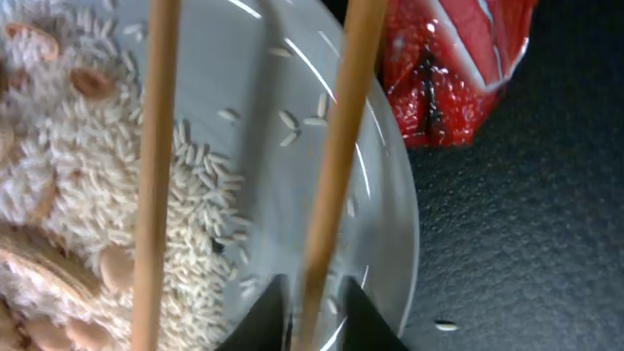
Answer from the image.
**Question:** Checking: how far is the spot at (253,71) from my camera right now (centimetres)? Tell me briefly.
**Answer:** It's 9.8 cm away.

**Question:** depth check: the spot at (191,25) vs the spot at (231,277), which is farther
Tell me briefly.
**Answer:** The spot at (231,277) is the more distant one.

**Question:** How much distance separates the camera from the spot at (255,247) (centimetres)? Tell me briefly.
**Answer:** That's 11.2 cm.

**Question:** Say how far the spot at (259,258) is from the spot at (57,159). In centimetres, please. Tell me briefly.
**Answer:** Around 7.6 cm, point to point.

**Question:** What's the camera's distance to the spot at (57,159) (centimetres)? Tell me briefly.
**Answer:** It's roughly 10.5 cm from the lens.

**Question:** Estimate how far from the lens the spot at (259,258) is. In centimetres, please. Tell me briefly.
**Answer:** Estimated at 11.3 cm.

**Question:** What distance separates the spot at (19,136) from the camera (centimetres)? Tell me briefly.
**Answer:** 10.4 cm.

